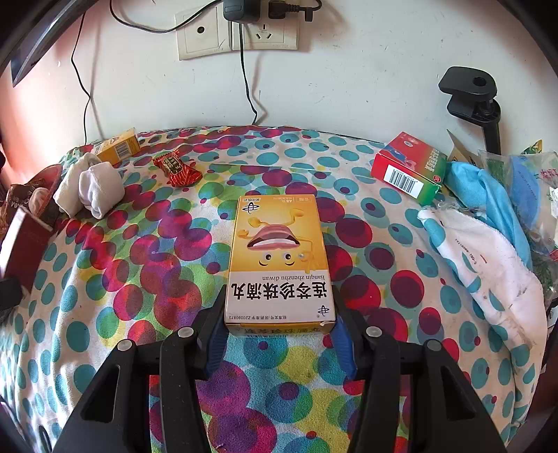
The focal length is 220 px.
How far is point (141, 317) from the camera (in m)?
0.114
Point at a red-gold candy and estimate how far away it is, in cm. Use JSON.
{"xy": [181, 175], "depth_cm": 18.8}
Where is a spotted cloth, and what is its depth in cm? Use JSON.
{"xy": [134, 274], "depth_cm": 13.3}
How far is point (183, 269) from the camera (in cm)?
13.8
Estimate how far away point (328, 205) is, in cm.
17.8
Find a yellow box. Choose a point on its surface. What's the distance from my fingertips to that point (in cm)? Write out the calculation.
Where the fingertips would meet: at (280, 295), depth ~ 12.9 cm
Yellow box: at (279, 283), depth ~ 10.0 cm
Forward = object depth - fingertip depth = 10.0 - 12.9 = -2.9 cm
Right of the fingertips ~ -0.1 cm
Down from the fingertips ~ -1.4 cm
Total distance = sqrt(forward**2 + right**2 + down**2) = sqrt((-2.9)**2 + (-0.1)**2 + (-1.4)**2) = 3.2 cm
